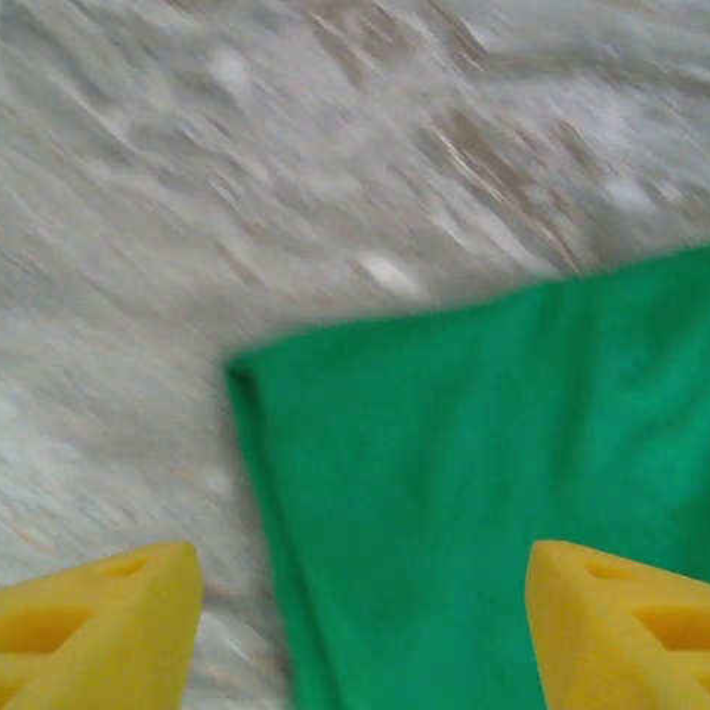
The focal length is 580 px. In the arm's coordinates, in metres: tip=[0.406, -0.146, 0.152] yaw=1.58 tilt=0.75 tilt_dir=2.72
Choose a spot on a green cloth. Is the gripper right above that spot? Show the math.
Green cloth: at (595, 410)
Spot straight below the gripper: (232, 524)
Offset right in the image ≈ 0.160 m
Offset up in the image ≈ 0.048 m
Image right, in the arm's axes = (cos(yaw), sin(yaw)) = (cos(1.58), sin(1.58)) = (-0.009, 1.000)
Image up, in the arm's axes = (-sin(yaw), cos(yaw)) = (-1.000, -0.009)
Move = offset right × image right + offset up × image up = 0.160 × (-0.009, 1.000) + 0.048 × (-1.000, -0.009) = (-0.049, 0.160) m
New position = tip + move = (0.406, -0.146) + (-0.049, 0.160) = (0.357, 0.014) m
Length of the move = √((-0.049)² + 0.160²) = 0.167 m
Lined up (within 0.02 m)? 0.167 ≥ 0.02, so no
